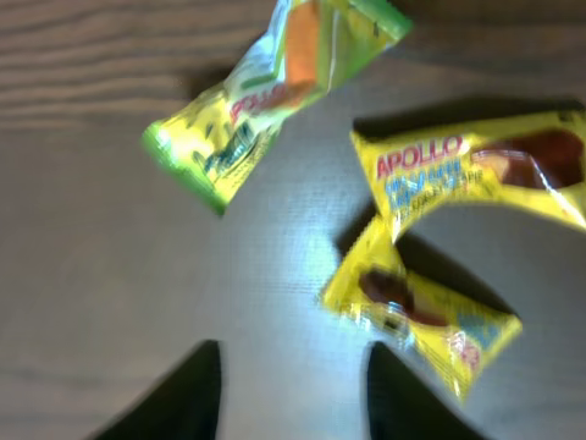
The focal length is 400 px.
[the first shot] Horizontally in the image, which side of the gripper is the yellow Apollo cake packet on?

Right

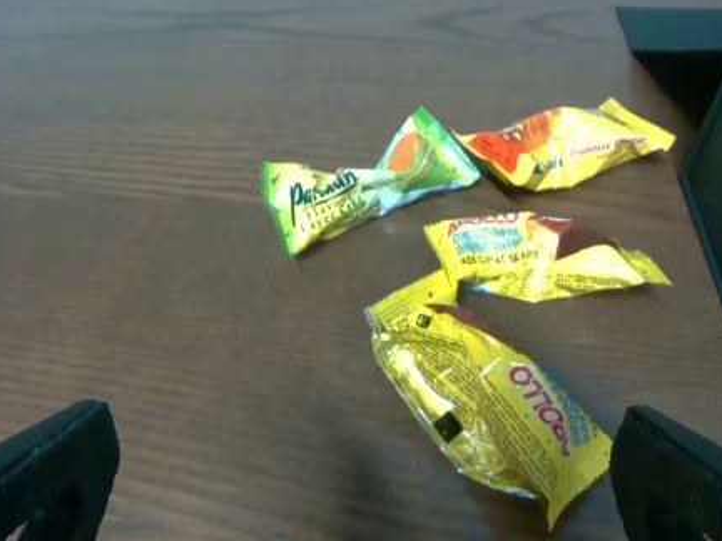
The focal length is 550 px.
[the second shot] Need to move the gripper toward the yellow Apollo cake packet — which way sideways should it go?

Right

